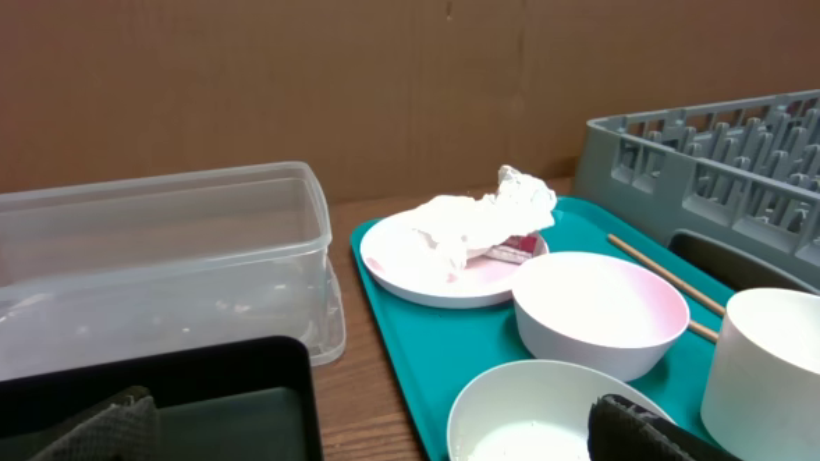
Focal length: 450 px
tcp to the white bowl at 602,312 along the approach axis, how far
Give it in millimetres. 239
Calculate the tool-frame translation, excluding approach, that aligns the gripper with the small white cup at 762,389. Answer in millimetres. 198 to the right, 91 down
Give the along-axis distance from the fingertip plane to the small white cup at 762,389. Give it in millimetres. 104
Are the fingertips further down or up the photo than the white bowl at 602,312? down
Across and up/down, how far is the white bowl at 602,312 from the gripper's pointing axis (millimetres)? 185 to the right, 134 down
